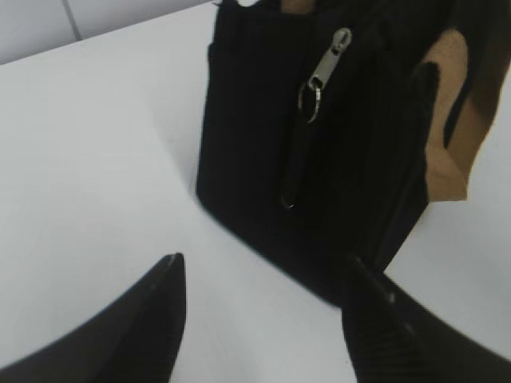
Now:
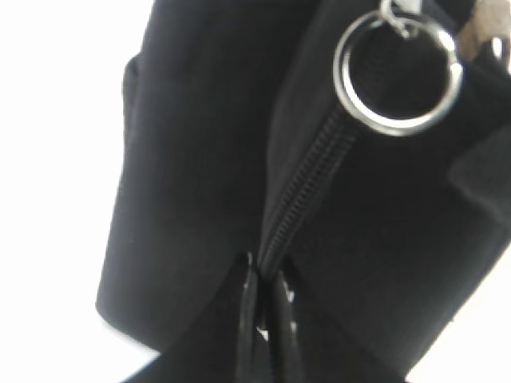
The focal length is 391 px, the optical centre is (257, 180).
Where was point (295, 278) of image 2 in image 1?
on the gripper
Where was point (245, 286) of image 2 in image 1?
on the gripper
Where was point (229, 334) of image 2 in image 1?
on the gripper
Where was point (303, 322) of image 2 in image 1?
on the gripper
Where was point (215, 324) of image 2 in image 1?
on the gripper
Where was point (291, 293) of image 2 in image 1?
on the gripper
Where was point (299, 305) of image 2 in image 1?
on the gripper
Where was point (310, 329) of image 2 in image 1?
on the gripper
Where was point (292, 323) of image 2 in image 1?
on the gripper
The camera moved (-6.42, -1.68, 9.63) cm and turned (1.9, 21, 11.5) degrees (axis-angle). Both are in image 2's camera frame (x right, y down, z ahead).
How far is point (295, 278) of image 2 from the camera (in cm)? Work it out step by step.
Match in image 1: it moves with the camera, so can't triangulate
Depth by eye ≈ 9.9 cm
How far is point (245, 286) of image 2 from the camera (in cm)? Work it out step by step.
Match in image 1: it moves with the camera, so can't triangulate
Depth by eye ≈ 9.5 cm
